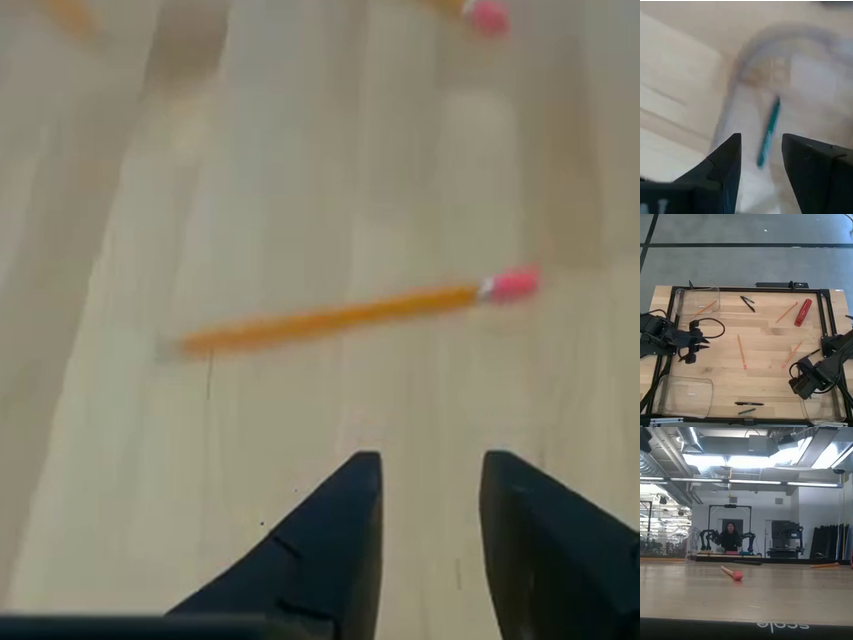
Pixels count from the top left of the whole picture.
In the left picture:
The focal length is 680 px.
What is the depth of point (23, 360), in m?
0.353
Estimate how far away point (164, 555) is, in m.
0.311
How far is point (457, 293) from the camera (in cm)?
36.1
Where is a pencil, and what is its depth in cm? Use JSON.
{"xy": [354, 314], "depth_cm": 35.8}
